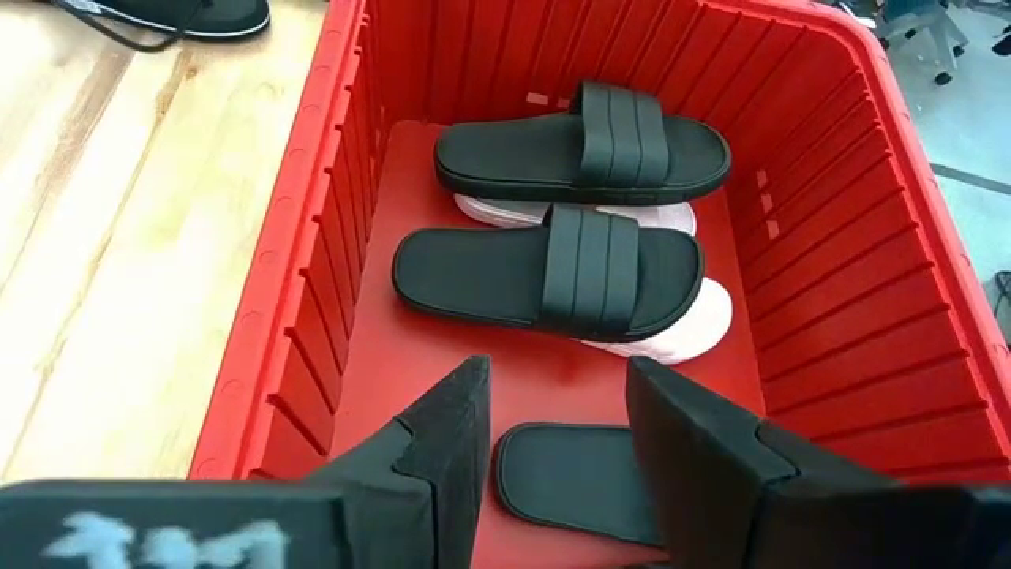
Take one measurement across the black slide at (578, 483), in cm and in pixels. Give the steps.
True span: about 7.7 cm
Opposite edges: (577, 529), (581, 425)
Span in the image = sqrt((581 - 577)^2 + (529 - 425)^2) = 104 px
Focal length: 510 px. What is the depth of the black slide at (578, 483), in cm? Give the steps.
Distance from the camera = focal length * true span / span in the image = 510 * 7.7 / 104 = 37.8 cm
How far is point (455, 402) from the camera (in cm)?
8.0
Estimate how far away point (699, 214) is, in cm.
57.3
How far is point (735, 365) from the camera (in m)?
0.497
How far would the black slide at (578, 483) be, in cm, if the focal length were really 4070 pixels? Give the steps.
Distance from the camera = focal length * true span / span in the image = 4070 * 7.7 / 104 = 301.3 cm
